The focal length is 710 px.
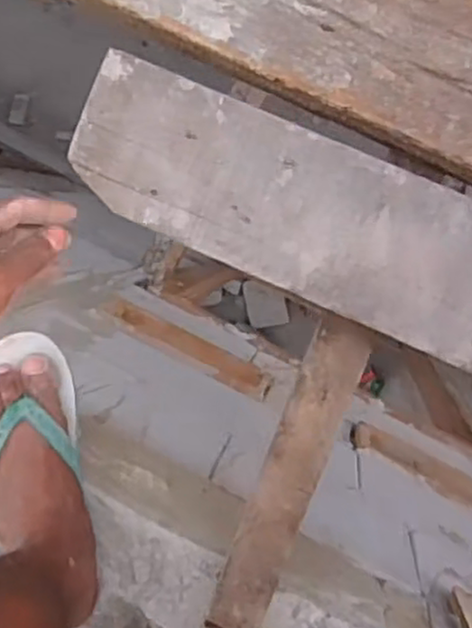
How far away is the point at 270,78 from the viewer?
50.9 centimetres

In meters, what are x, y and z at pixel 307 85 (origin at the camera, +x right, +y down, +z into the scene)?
(0.052, -0.169, 0.503)

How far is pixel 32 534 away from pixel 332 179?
0.398 meters

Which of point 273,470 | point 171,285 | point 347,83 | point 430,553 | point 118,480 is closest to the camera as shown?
point 347,83

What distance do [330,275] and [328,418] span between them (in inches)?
5.42

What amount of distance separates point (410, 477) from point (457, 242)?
0.775 m

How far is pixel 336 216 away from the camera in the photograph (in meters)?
0.523

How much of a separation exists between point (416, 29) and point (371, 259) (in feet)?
0.564

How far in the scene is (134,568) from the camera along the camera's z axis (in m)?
0.737

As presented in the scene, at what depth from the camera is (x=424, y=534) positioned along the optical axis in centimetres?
103.8

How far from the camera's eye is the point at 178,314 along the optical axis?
1541 millimetres

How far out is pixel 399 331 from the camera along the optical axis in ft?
1.732

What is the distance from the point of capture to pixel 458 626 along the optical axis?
78.9 cm

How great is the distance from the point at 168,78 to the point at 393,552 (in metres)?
0.668

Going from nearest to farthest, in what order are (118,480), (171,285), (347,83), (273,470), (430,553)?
(347,83) → (273,470) → (118,480) → (430,553) → (171,285)

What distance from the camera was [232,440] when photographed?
101.7 centimetres

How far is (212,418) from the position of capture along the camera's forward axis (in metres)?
1.059

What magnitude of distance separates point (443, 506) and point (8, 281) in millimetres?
944

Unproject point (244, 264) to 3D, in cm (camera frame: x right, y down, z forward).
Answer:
(0.7, -3.9, 54.0)

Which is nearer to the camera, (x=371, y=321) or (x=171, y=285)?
(x=371, y=321)

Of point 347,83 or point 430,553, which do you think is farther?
point 430,553

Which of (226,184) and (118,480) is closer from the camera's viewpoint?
(226,184)

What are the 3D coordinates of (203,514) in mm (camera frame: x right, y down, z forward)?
(-33, 212, 799)
